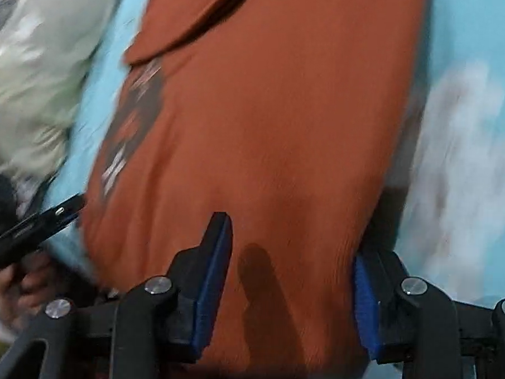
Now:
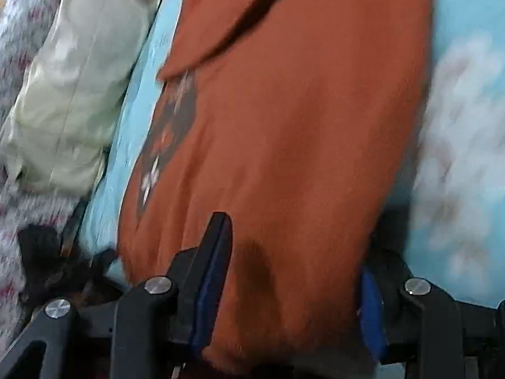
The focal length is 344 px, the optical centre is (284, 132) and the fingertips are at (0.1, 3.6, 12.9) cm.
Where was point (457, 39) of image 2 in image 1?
[455, 64]
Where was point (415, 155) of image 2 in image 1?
[408, 178]
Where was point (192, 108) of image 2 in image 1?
[159, 95]
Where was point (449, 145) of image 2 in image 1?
[445, 176]
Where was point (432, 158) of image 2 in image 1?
[427, 188]
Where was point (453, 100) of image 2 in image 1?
[450, 130]
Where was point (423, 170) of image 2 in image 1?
[416, 197]
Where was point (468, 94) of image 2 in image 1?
[465, 126]
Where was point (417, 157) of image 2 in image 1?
[410, 181]
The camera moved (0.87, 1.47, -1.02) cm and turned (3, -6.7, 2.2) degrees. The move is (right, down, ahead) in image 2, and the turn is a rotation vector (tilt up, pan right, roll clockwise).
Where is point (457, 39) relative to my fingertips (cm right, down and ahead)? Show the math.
Match in image 1: (455, 64)
Lens distortion: too large to triangulate
Estimated depth ~ 12.3 cm
Right of the camera ~ 7.0 cm
Down from the camera ~ -3.8 cm
From the fingertips = (right, down, depth) - fingertips = (7.0, -3.8, 12.3) - (0.1, 3.6, 12.9) = (6.9, -7.4, -0.6) cm
Between the fingers? no
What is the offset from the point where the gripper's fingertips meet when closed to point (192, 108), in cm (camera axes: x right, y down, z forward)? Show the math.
Match in image 1: (159, 95)
Lens distortion: too large to triangulate
Estimated depth ~ 36.6 cm
Right of the camera ~ -10.1 cm
Down from the camera ~ -2.6 cm
From the fingertips = (right, down, depth) - fingertips = (-10.1, -2.6, 36.6) - (0.1, 3.6, 12.9) = (-10.2, -6.2, 23.7) cm
Between the fingers? no
